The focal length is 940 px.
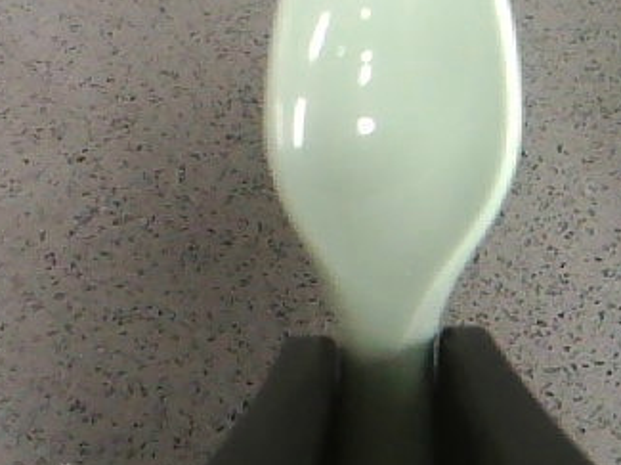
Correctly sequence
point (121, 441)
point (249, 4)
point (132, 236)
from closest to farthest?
1. point (121, 441)
2. point (132, 236)
3. point (249, 4)

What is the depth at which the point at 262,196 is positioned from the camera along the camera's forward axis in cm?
32.6

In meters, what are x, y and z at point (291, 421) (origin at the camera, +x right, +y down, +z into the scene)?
(-0.002, 0.018, 0.095)

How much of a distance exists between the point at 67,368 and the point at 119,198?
6.0 cm

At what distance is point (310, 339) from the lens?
115 mm

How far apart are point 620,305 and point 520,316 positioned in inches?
1.27

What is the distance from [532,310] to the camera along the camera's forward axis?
30.1 centimetres

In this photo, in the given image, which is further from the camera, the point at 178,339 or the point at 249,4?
the point at 249,4

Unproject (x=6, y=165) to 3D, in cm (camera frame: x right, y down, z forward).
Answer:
(-10.6, -2.4, 33.9)

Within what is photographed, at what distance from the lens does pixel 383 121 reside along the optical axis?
0.124 meters

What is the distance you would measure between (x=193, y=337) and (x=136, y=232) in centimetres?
4.4

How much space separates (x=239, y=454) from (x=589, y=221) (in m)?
0.246

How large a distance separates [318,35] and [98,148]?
226mm

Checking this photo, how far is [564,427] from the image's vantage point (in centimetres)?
28.5

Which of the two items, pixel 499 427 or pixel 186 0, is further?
pixel 186 0

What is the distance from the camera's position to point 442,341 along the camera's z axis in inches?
4.45

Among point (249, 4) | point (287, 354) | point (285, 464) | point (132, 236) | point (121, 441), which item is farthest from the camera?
point (249, 4)

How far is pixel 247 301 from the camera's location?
309 millimetres

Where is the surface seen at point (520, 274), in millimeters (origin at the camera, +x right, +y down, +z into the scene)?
(68, 14, 307)

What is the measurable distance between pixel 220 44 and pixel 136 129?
46 millimetres

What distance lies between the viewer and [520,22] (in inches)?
13.90

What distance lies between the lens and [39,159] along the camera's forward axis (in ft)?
1.112

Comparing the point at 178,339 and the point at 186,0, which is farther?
the point at 186,0
